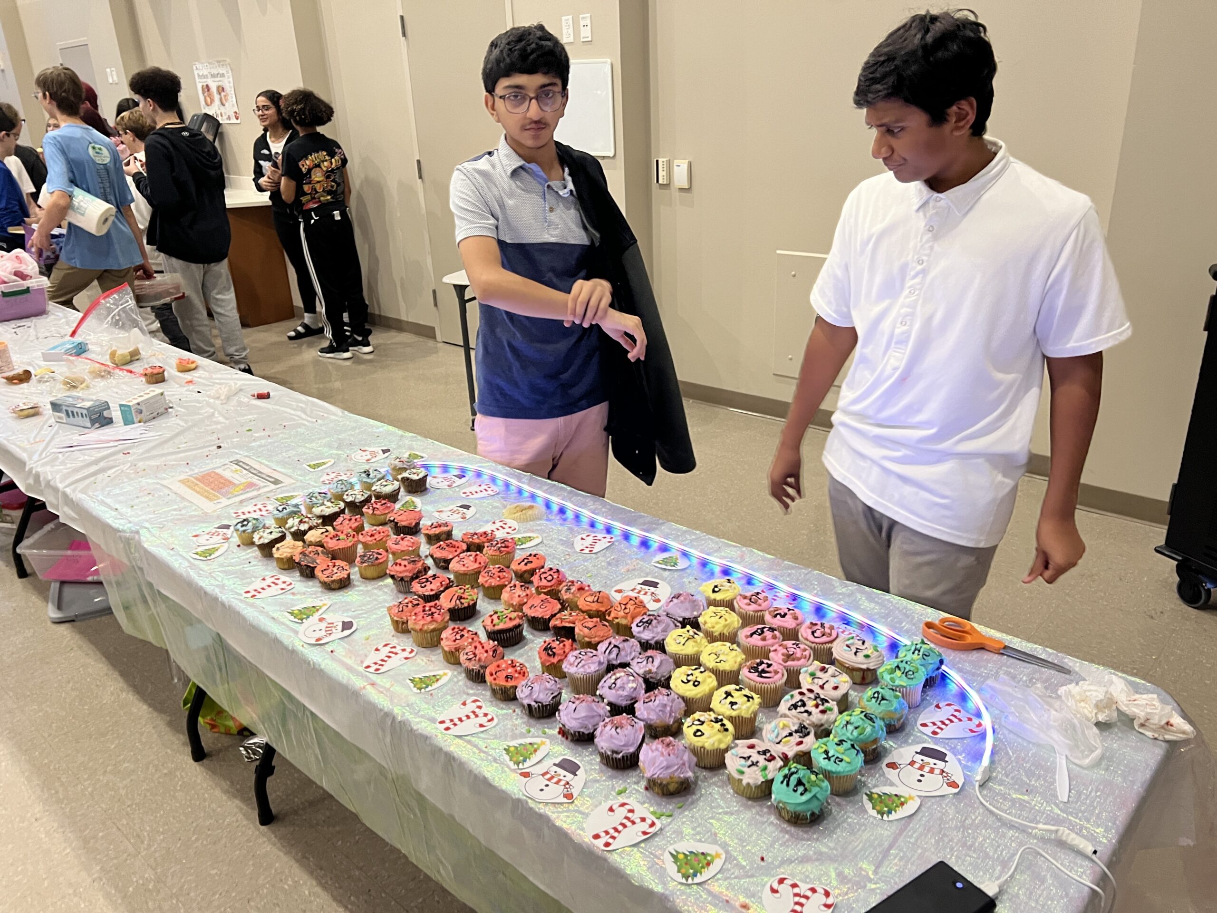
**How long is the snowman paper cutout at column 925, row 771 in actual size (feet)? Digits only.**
0.3

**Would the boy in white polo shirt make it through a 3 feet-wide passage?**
Yes

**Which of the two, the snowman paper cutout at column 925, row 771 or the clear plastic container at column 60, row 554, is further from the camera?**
clear plastic container

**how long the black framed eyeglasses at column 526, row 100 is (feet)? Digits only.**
0.4

